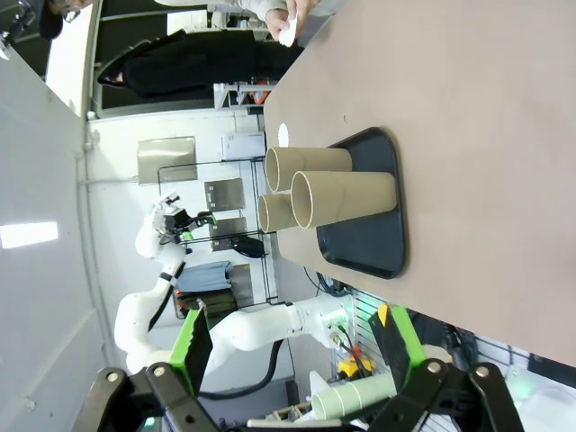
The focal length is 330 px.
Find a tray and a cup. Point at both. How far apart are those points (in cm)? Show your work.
Tray: at (366, 245), depth ≈ 62.3 cm
Cup: at (284, 161), depth ≈ 57.0 cm
Offset across the image ≈ 21.9 cm
Depth offset = 62.3 − 57.0 = 5.3 cm
Distance = √(offset across the image² + depth offset²) = √(21.9² + 5.3²) = 22.5 cm
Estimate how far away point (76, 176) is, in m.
3.466
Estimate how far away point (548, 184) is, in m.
0.257
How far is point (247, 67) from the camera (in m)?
2.250
